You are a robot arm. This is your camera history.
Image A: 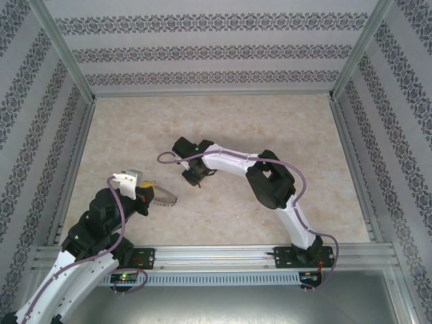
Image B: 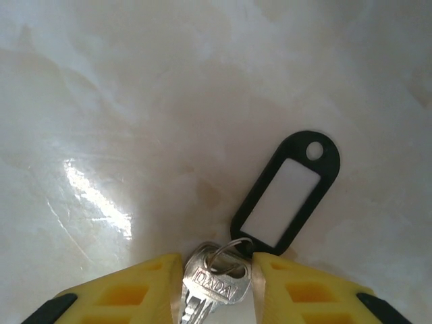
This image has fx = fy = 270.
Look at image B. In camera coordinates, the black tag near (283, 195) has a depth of 0.089 meters.
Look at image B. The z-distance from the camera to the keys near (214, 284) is 0.098 meters.
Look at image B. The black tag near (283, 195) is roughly 0.022 meters across.
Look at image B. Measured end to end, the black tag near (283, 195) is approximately 0.044 meters.
